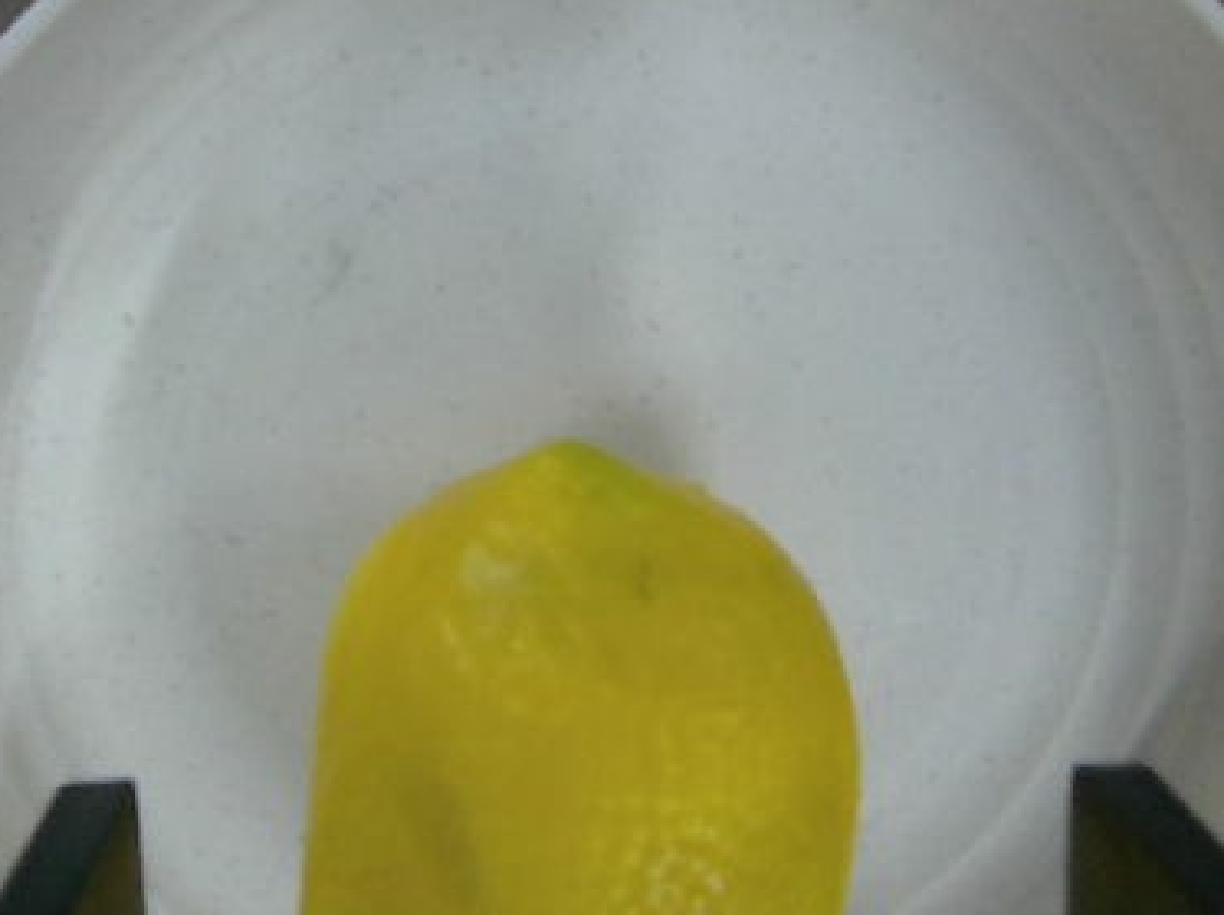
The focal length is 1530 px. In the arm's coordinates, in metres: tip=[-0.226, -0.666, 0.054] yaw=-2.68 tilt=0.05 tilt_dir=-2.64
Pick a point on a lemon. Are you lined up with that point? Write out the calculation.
Lemon: pixel (582, 785)
Spot straight below the gripper: (594, 808)
Error right in the picture: about -0.003 m
Error up in the picture: about 0.008 m
Picture right, in the arm's axes = (cos(yaw), sin(yaw)) = (cos(-2.68), sin(-2.68)) = (-0.895, -0.445)
Picture up, in the arm's axes = (-sin(yaw), cos(yaw)) = (0.445, -0.895)
Move = error right * picture right + error up * picture up = -0.003 * (-0.895, -0.445) + 0.008 * (0.445, -0.895) = (0.006, -0.006) m
Target = tip + move = (-0.226, -0.666) + (0.006, -0.006) = (-0.220, -0.672) m
Length of the move = sqrt(0.006^2 + (-0.006)^2) = 0.008 m
Lined up (within 0.02 m)? 0.008 < 0.02, so yes
